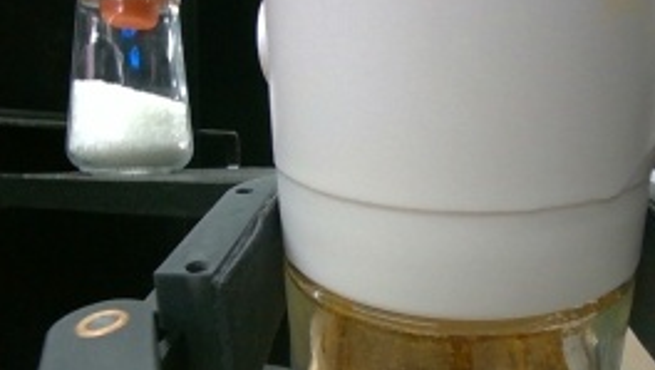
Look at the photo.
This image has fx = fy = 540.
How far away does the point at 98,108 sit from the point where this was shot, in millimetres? 295 millimetres
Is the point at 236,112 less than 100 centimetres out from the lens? no
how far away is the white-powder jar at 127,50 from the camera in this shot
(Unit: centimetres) 30 centimetres
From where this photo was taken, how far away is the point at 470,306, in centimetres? 6 centimetres
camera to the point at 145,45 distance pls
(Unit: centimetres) 31 centimetres
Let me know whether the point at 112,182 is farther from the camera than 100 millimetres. yes
